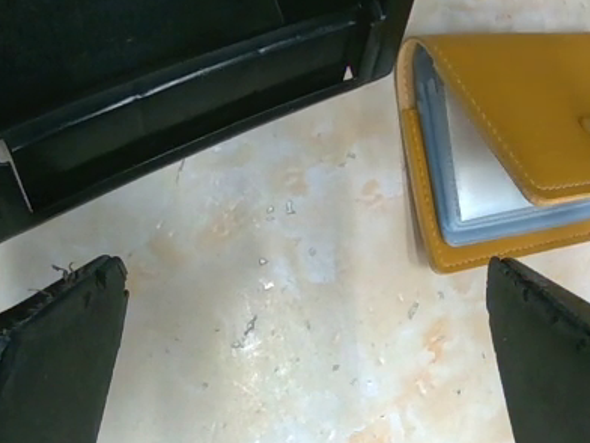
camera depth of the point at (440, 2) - 23 centimetres
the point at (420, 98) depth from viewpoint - 22 centimetres
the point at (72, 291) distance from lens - 12 centimetres
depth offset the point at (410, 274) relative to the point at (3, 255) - 6 centimetres
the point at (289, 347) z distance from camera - 21 centimetres
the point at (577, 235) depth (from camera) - 24 centimetres
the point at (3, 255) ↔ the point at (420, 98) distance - 14 centimetres
